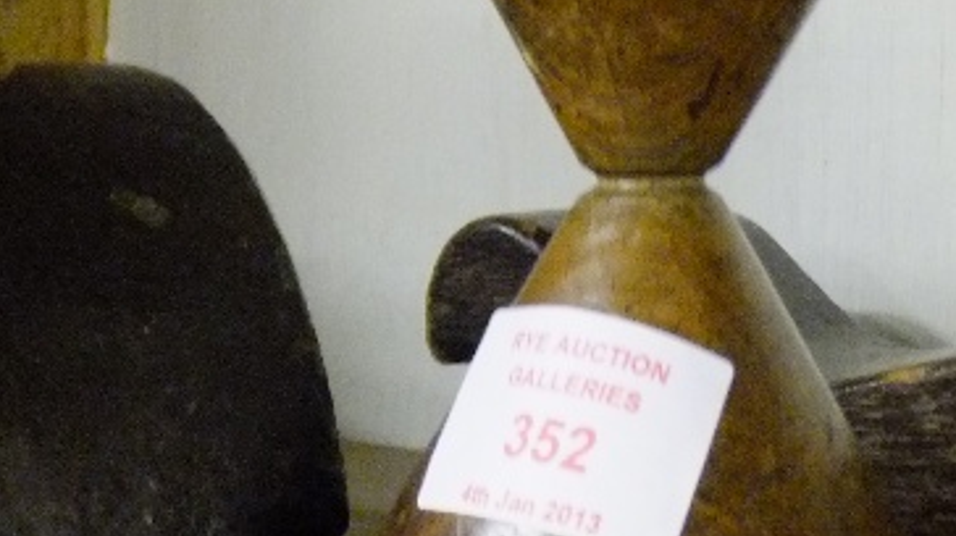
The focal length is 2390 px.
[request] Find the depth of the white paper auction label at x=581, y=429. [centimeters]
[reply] 27.5 cm.
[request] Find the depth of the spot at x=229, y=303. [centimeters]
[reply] 35.6 cm.
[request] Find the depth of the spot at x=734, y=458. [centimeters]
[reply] 27.6 cm.
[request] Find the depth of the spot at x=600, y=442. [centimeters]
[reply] 27.4 cm.
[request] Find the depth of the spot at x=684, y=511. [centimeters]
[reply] 27.2 cm.
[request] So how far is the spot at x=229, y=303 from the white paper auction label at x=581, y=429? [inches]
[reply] 3.9 in.
